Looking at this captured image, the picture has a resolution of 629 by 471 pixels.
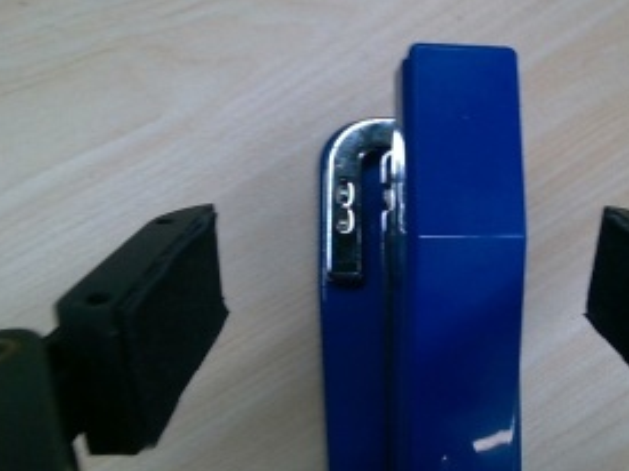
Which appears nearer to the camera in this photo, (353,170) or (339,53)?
(353,170)

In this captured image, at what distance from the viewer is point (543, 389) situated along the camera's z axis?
139 millimetres

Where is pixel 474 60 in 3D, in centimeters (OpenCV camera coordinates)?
(3.4, -3.7, 10.1)

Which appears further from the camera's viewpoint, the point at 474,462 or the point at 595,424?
the point at 595,424

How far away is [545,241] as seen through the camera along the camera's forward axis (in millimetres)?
149

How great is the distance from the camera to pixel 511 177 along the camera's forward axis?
0.096 m

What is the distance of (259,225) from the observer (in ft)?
0.504

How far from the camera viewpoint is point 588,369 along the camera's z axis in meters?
0.140

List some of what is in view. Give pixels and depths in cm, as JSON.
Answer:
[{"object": "shiny metal staple track", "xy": [353, 209], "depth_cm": 14.3}]

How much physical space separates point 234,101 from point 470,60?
85mm

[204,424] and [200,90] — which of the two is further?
[200,90]

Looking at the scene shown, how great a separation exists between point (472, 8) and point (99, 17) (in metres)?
0.125

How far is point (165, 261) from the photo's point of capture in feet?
0.270

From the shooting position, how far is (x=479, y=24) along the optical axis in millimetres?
166

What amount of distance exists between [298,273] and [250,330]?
0.021 metres

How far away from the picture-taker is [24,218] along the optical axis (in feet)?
0.512

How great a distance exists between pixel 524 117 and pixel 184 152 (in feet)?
0.363

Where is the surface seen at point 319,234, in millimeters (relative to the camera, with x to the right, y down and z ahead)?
(2, 0, 151)
